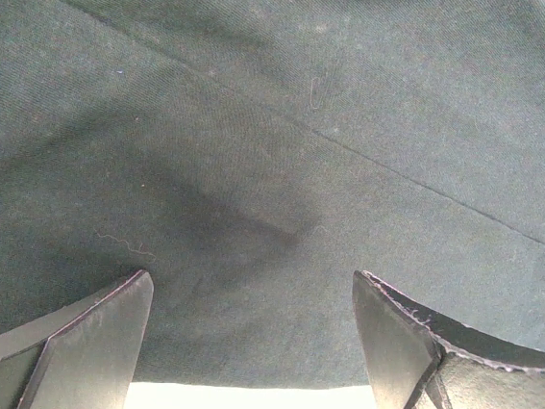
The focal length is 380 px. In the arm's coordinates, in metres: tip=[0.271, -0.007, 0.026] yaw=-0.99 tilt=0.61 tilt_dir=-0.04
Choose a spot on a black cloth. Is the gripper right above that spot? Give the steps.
Black cloth: pixel (248, 141)
Where the gripper would land: (236, 259)
Error right in the image: about 0.005 m
Error up in the image: about 0.050 m
Image right, in the arm's axes = (cos(yaw), sin(yaw)) = (cos(-0.99), sin(-0.99)) = (0.549, -0.836)
Image up, in the arm's axes = (-sin(yaw), cos(yaw)) = (0.836, 0.549)
Move = error right * image right + error up * image up = 0.005 * (0.549, -0.836) + 0.050 * (0.836, 0.549) = (0.045, 0.023) m
Target = tip + move = (0.271, -0.007) + (0.045, 0.023) = (0.316, 0.016) m
Length of the move = sqrt(0.045^2 + 0.023^2) = 0.051 m
Lined up (within 0.02 m)? 0.051 >= 0.02, so no
